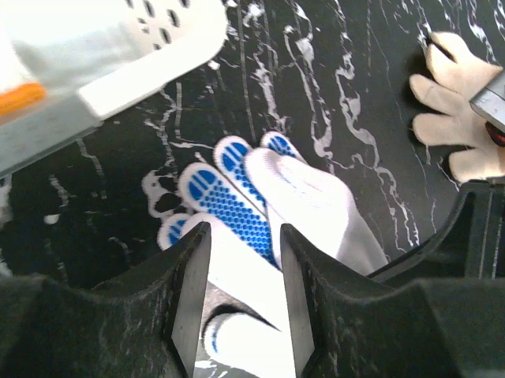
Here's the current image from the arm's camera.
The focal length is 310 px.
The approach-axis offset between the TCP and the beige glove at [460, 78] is 0.208 meters.
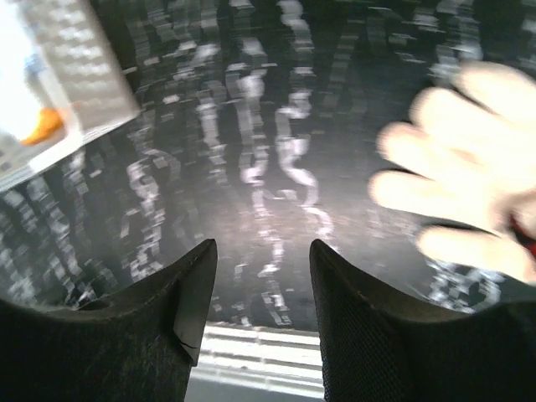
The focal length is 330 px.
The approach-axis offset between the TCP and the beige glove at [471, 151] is 0.097 meters.
